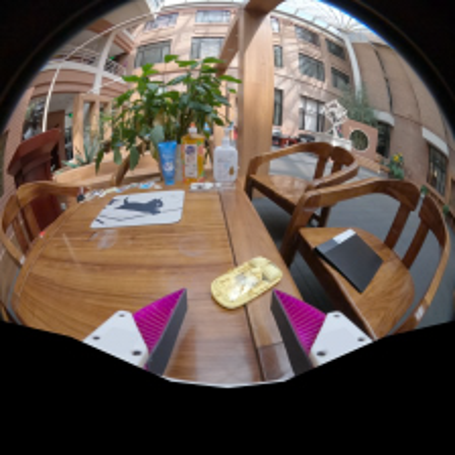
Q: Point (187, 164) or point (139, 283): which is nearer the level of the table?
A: Point (139, 283).
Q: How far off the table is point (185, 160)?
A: Approx. 3.5 inches.
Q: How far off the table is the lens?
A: Approx. 8.2 inches.
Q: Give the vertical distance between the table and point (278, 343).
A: Approx. 0.0 inches.
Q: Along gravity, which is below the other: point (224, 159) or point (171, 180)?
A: Point (171, 180).
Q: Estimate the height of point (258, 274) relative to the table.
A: Approx. 0.7 inches.
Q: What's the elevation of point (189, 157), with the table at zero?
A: Approx. 4.0 inches.
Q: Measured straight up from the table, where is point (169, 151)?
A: Approx. 4.8 inches.
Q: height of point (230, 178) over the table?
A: Approx. 0.8 inches.
